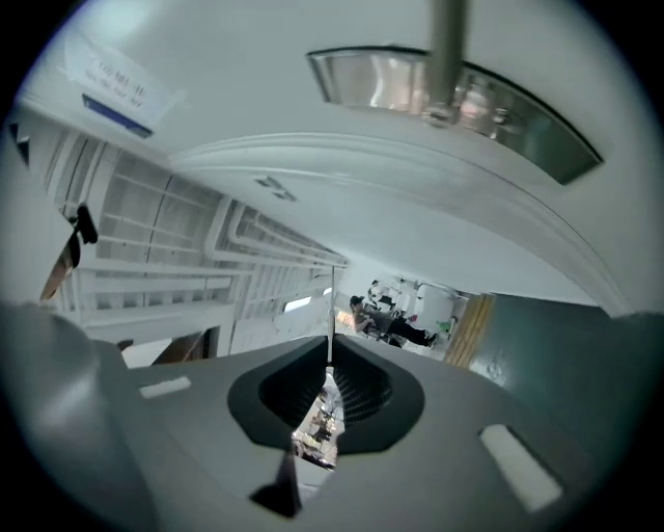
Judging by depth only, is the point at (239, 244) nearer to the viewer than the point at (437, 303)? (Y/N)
Y
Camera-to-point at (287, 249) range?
approx. 2.2 meters
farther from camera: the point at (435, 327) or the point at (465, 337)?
the point at (435, 327)
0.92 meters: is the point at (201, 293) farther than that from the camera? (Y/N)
Y
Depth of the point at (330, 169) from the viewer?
approx. 0.3 meters
